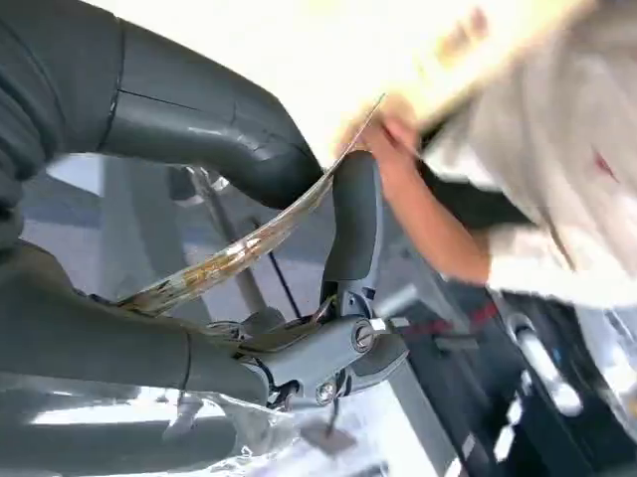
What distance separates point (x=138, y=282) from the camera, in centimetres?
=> Its depth is about 112.9 centimetres.
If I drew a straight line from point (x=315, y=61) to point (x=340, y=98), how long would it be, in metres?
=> Just about 0.073 metres.
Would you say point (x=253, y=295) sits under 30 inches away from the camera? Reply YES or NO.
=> NO.
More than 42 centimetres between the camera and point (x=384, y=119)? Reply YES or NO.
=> YES.
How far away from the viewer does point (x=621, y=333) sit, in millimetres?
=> Looks like 1499 millimetres.
